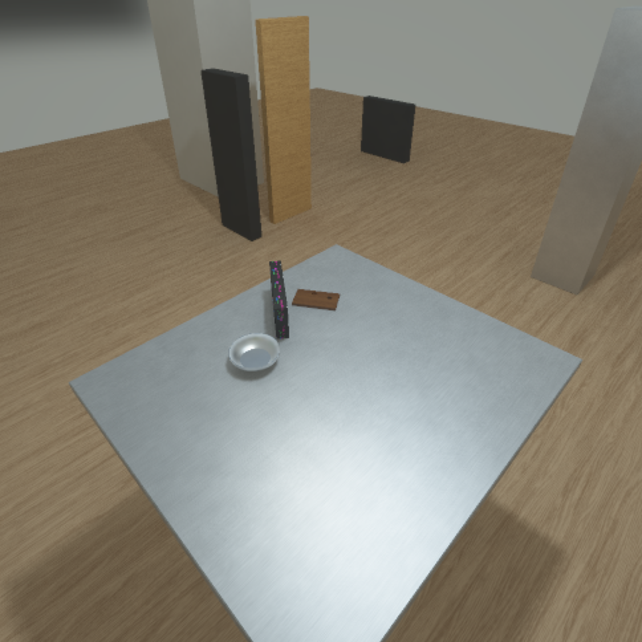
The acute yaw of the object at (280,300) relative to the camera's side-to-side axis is 81 degrees.
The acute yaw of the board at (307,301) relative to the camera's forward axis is 78 degrees.
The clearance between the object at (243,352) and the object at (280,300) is 1.0 inches.
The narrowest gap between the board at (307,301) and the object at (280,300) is 0.7 inches.
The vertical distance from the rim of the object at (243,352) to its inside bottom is 1.1 inches.
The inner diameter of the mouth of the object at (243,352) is 4.4 inches.
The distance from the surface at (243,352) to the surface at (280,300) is 5.8 inches.
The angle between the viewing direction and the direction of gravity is 51 degrees.
